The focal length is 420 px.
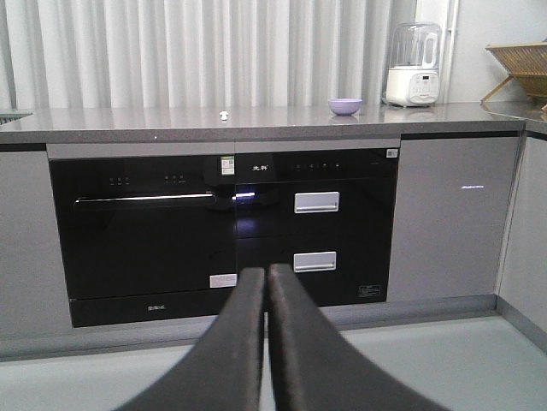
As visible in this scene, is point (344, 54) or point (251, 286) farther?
point (344, 54)

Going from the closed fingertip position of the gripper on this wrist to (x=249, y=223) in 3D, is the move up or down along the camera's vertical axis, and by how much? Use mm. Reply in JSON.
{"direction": "down", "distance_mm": 97}

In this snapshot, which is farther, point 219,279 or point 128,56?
point 128,56

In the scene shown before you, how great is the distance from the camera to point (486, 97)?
2.108 meters

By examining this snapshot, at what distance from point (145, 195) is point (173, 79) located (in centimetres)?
73.3

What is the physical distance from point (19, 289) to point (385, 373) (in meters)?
1.633

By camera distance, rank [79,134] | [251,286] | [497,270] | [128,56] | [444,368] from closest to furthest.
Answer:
[251,286] → [79,134] → [444,368] → [497,270] → [128,56]

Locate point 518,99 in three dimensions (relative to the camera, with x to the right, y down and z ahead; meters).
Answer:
(1.282, -0.442, 2.160)

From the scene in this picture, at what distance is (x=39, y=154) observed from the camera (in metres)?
1.310

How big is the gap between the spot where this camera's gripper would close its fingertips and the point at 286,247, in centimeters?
144.0

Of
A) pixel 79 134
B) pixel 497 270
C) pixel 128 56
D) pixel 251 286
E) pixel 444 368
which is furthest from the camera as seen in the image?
pixel 128 56

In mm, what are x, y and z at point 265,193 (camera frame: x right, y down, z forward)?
(2, 24, 1468)

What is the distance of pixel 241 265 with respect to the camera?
153.7cm

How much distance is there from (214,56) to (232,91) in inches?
6.73

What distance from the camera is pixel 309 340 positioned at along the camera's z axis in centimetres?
7.9

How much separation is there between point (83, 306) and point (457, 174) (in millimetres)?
1413

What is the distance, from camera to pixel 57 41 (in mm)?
1824

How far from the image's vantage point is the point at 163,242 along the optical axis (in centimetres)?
145.9

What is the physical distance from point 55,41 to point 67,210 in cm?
86.5

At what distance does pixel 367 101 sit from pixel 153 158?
46.55 inches

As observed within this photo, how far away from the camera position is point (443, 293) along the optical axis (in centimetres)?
171.0

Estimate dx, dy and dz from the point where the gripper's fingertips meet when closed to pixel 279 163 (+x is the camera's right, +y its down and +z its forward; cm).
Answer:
(4.9, -10.9, 132.3)

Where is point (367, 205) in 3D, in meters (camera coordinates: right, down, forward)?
(0.375, 0.065, 1.543)

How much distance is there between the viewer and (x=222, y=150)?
1399 millimetres

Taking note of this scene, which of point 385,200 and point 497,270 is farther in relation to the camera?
point 497,270

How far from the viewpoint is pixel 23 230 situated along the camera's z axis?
1.371 m

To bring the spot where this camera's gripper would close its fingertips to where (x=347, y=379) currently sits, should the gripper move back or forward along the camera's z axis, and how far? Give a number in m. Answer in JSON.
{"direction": "back", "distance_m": 0.055}
